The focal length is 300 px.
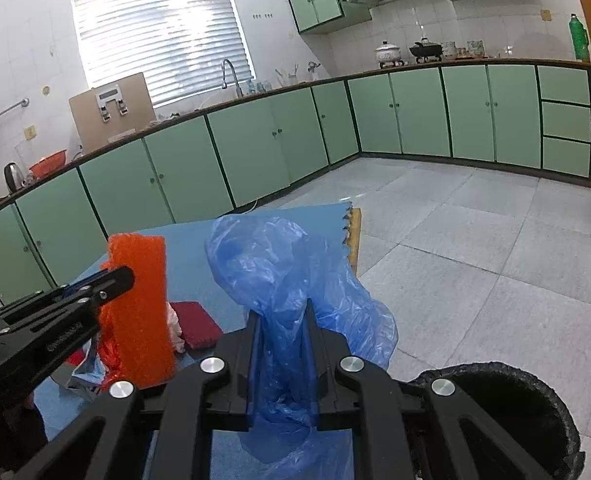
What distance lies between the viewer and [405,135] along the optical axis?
2.140m

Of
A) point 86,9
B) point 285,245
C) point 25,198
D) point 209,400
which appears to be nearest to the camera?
point 209,400

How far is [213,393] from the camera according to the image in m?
0.073

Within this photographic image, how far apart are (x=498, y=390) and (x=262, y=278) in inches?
17.33

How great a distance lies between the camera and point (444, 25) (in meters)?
1.752

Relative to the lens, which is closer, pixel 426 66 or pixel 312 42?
pixel 426 66

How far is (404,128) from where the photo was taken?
2.114 m

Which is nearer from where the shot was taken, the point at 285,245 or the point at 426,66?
the point at 285,245

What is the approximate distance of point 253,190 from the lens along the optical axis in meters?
2.007

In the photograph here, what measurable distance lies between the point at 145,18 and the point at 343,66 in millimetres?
2039

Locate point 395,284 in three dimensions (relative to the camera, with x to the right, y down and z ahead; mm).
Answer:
(359, 161, 1022)

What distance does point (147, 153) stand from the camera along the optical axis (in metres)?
1.519

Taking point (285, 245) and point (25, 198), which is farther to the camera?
point (25, 198)

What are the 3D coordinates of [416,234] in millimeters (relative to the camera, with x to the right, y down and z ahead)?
(553, -24, 1281)

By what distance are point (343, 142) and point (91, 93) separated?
198.7cm

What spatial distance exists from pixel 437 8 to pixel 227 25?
1.809 metres

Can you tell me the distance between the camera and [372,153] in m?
2.503

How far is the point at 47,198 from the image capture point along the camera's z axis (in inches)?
45.55

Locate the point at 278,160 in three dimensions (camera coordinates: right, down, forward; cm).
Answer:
(-11.5, -56.0, 206.3)

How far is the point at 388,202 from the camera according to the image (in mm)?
1651

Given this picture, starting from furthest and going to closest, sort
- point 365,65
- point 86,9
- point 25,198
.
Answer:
point 365,65 > point 86,9 > point 25,198

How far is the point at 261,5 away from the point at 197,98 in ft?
3.928

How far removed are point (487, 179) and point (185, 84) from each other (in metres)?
2.266
